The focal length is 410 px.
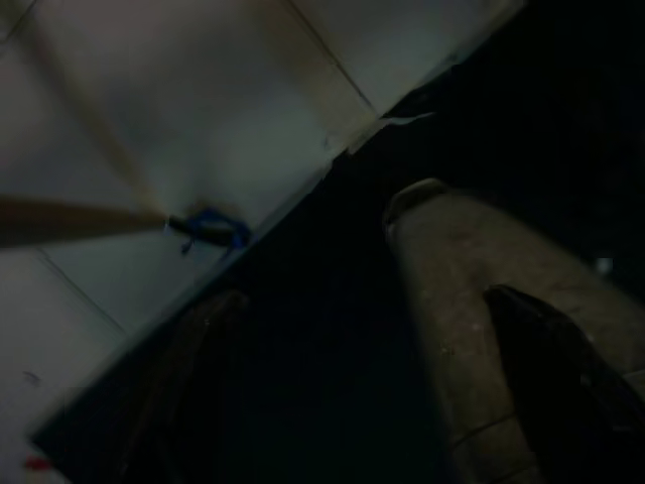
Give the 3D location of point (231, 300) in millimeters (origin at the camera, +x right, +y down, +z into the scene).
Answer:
(-23, 15, 99)

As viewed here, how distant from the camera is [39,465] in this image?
53.3cm

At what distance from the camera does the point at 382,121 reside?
41.8 centimetres

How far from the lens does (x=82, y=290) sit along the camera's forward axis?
1.540 feet

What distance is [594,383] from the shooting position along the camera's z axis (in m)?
0.070

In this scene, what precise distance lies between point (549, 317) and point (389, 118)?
361 millimetres

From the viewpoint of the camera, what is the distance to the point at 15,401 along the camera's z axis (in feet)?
1.681

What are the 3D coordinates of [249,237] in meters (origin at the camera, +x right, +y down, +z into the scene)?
(-0.082, -0.004, 0.438)

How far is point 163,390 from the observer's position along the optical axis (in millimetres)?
70

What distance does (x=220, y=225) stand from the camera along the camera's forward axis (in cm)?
43.7

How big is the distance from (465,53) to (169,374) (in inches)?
16.53

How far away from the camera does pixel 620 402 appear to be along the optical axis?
0.066m

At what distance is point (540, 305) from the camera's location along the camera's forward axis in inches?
3.55

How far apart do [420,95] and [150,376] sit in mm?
397

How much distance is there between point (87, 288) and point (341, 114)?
1.135 feet

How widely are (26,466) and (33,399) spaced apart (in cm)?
10.2

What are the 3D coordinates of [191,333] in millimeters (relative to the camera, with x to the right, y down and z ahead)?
(-27, 19, 83)
